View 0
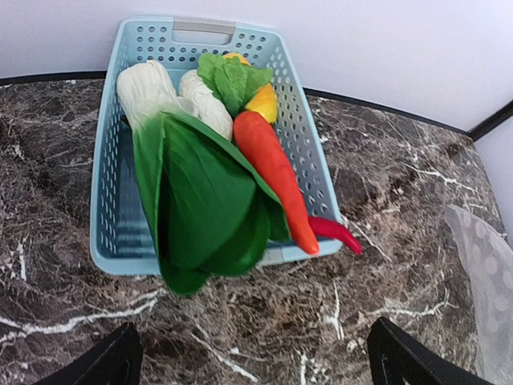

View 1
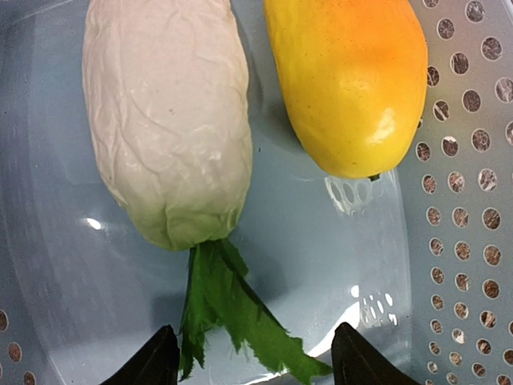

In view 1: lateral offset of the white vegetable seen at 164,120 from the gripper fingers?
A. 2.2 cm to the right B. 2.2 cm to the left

B

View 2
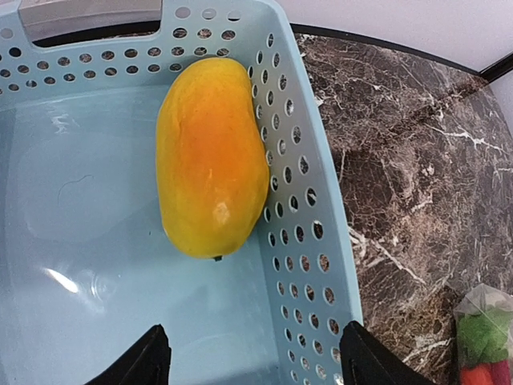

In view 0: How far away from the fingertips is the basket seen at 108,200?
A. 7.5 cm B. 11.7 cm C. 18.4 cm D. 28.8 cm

C

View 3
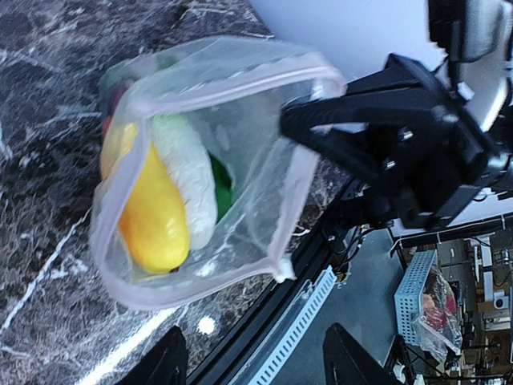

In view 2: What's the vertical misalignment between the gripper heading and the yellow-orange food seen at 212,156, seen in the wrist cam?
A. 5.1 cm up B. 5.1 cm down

A

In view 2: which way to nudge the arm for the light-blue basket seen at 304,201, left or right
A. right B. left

A

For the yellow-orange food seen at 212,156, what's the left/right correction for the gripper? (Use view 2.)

2.0 cm to the left

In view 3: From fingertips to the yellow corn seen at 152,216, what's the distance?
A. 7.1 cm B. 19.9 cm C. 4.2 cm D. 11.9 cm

D

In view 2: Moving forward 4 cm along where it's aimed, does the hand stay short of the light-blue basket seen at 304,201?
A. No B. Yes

B

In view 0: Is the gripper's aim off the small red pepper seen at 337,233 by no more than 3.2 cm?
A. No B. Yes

A

